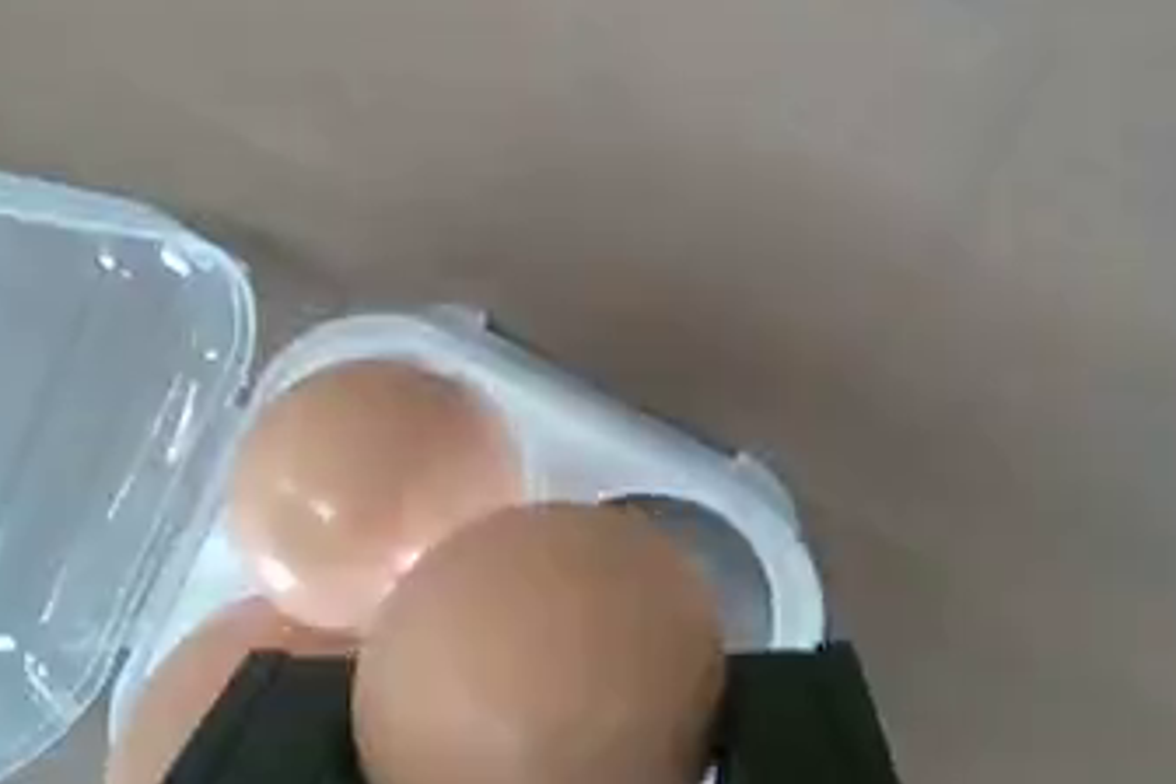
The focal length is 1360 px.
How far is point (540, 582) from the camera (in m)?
0.127
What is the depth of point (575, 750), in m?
0.122
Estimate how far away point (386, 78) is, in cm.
25.0
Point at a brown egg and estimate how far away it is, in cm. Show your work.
Pixel: (537, 673)
Edge pixels: (355, 701), (715, 701)
Span in the image = 715 - 355 = 360 px
Physical span ~ 3.4 cm
Depth = focal length * physical span / span in the image = 1360 * 3.4 / 360 = 12.8 cm
